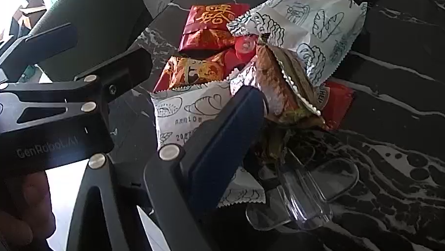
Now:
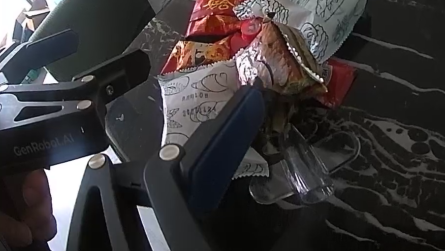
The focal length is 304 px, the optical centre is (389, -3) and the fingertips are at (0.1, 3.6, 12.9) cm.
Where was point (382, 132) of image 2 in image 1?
[380, 156]
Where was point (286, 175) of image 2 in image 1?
[283, 201]
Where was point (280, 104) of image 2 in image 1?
[276, 130]
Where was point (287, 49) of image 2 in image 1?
[282, 77]
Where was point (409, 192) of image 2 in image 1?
[408, 218]
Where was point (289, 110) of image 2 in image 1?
[285, 134]
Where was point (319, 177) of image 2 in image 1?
[316, 203]
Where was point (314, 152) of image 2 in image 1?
[311, 179]
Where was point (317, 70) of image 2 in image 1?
[314, 98]
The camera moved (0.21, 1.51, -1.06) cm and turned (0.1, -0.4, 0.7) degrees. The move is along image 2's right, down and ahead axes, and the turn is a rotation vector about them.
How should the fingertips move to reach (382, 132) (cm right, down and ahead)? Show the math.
Match in image 1: (380, 156)
Lens distortion: too large to triangulate
Depth by eye: about 19.8 cm
Right of the camera: about -0.5 cm
Down from the camera: about 9.4 cm
Offset = (right, down, depth) - fingertips = (-0.5, 9.4, 19.8) - (0.1, 3.6, 12.9) = (-0.6, 5.8, 6.9) cm
Is that point where the fingertips would close? no
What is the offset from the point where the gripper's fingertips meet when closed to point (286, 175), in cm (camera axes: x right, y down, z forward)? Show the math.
Match in image 1: (283, 201)
Lens distortion: too large to triangulate
Depth by eye: about 15.8 cm
Right of the camera: about -6.4 cm
Down from the camera: about 11.1 cm
Offset = (right, down, depth) - fingertips = (-6.4, 11.1, 15.8) - (0.1, 3.6, 12.9) = (-6.5, 7.5, 2.9) cm
Is that point where the fingertips would close? no
